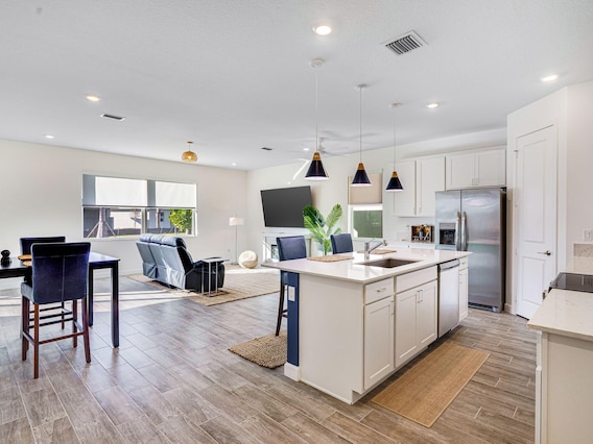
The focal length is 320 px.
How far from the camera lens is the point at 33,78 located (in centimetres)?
340

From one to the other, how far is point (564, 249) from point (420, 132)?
2791 mm

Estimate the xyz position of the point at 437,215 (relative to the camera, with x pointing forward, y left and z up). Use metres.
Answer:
(5.13, -2.28, 0.11)

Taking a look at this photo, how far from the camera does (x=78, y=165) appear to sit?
6.92 m

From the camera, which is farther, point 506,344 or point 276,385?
point 506,344

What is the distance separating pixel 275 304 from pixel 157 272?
2.90 meters

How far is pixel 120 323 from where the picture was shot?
13.7 ft

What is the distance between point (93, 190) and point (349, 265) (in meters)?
6.53

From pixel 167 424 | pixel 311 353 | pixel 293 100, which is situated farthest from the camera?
pixel 293 100

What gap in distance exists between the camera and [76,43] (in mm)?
2714

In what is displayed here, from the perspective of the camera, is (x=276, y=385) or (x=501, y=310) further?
(x=501, y=310)

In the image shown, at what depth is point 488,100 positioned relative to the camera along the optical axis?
3906mm

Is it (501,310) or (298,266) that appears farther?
(501,310)

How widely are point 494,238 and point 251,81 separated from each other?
12.6ft

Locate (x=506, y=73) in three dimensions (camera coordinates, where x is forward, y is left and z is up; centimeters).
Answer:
(316, -210, 149)

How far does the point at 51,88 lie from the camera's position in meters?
3.65

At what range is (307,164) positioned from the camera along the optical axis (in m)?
8.21

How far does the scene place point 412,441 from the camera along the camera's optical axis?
1944 millimetres

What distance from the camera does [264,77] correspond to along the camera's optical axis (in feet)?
11.0

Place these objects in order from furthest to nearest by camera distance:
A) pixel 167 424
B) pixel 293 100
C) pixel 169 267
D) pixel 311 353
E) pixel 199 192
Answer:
pixel 199 192 > pixel 169 267 > pixel 293 100 > pixel 311 353 > pixel 167 424

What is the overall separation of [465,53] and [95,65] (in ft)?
11.0

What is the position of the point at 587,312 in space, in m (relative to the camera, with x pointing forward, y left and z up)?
(1.44, -1.34, -0.42)

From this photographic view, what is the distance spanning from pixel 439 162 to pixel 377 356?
13.7ft
